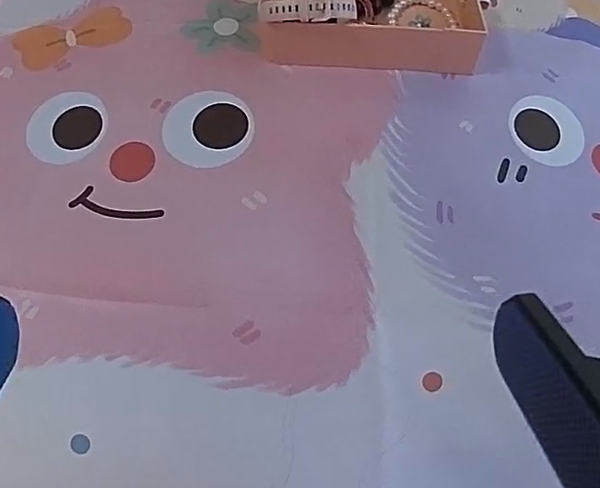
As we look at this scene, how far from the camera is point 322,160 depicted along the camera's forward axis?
40.5cm

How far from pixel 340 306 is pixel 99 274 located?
160mm

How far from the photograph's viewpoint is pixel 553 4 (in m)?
0.483

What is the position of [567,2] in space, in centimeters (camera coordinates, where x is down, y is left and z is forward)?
(-22.6, -27.4, 48.5)

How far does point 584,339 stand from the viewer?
1.147ft

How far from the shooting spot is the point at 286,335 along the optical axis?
353 millimetres

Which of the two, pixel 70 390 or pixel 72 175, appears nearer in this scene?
pixel 70 390

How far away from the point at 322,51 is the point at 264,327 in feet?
0.717

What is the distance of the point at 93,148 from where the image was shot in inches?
15.96

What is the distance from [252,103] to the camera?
16.70 inches

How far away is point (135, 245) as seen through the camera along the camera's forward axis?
0.374 meters

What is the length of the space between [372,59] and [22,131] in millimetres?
289

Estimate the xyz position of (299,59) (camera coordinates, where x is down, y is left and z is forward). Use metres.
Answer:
(-0.146, 0.000, 0.434)

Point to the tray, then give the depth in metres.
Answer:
(370, 47), 0.418 metres

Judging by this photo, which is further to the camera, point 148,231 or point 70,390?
point 148,231

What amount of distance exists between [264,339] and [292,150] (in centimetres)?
14.0

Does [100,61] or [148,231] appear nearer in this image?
[148,231]

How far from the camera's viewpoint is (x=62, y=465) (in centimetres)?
31.2
